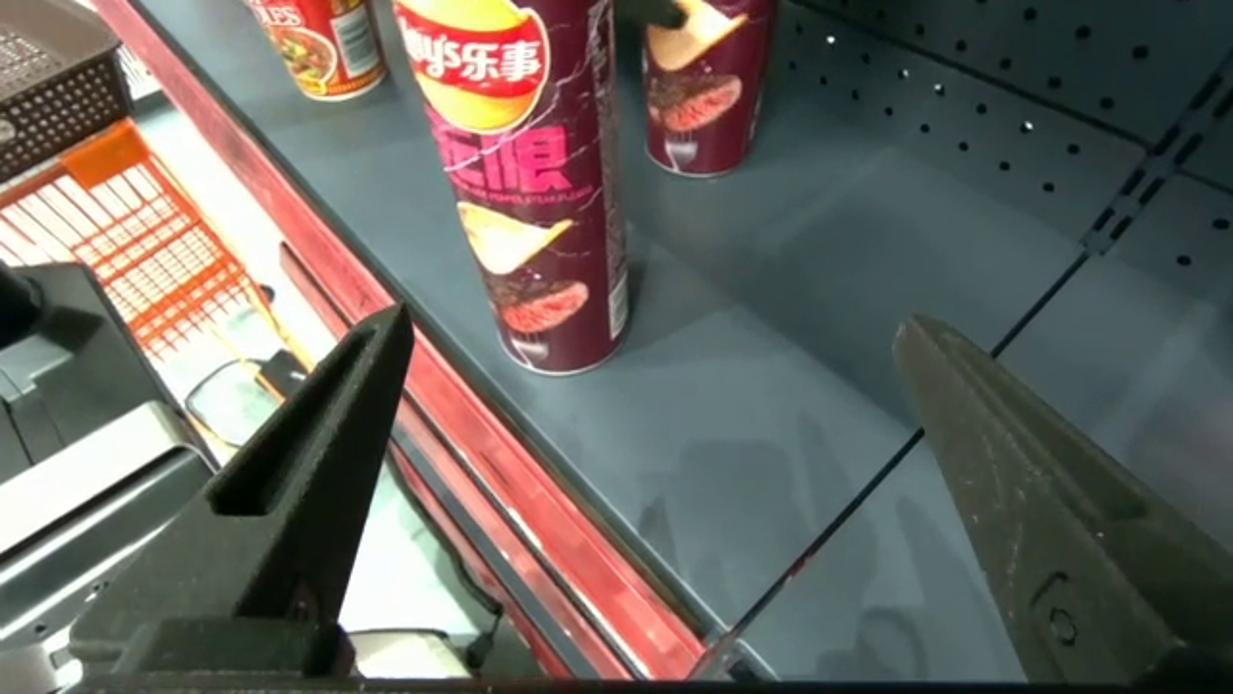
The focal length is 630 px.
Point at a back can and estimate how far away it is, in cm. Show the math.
Pixel: (704, 87)
Opposite edges: (646, 88), (761, 88)
Size in the image = 761 - 646 = 115 px
Actual size ≈ 6.5 cm
Depth = focal length · actual size / size in the image = 630 · 6.5 / 115 = 35.6 cm
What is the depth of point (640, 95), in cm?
44.7
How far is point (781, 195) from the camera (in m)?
0.380
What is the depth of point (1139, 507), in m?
0.077
